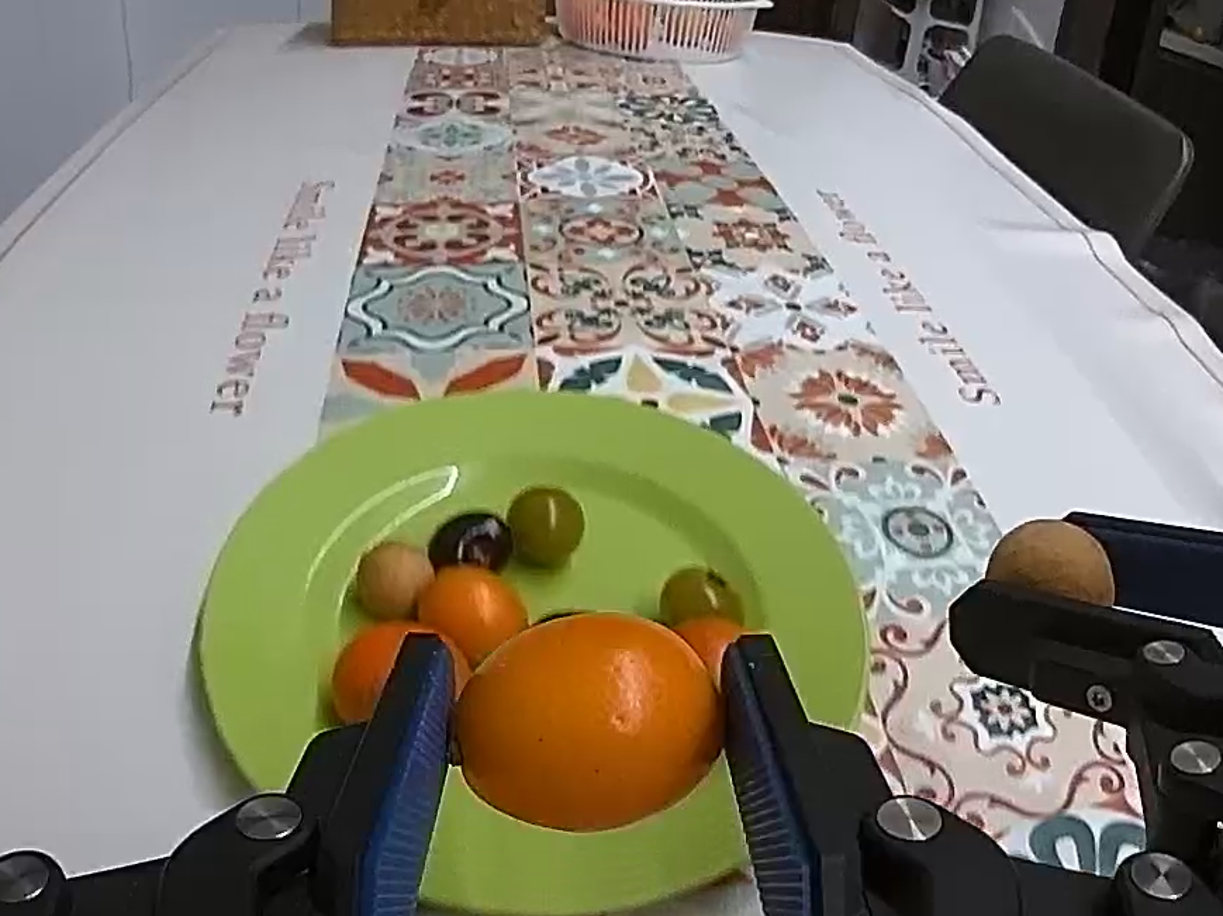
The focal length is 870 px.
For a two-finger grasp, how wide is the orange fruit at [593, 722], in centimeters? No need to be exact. 4 cm
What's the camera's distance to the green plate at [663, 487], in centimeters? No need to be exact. 33 cm
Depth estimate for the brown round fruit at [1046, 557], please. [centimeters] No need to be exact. 15 cm
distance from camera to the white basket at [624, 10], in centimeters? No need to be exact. 87 cm
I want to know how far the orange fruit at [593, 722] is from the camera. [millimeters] 108 mm
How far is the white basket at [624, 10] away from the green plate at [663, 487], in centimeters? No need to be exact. 73 cm
